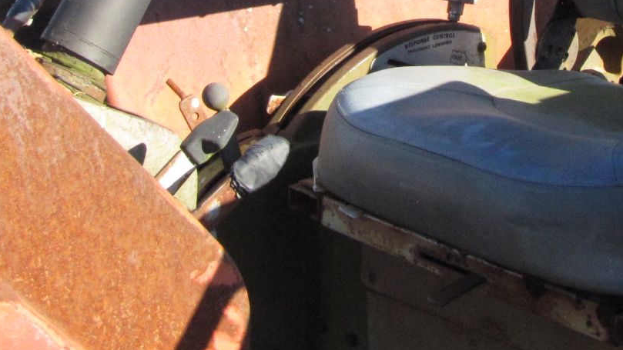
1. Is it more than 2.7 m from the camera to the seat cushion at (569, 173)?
no
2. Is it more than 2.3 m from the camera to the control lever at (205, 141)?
no
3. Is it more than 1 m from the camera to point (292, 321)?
yes
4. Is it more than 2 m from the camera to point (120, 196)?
no
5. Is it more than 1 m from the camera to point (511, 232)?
yes
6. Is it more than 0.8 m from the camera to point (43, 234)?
yes
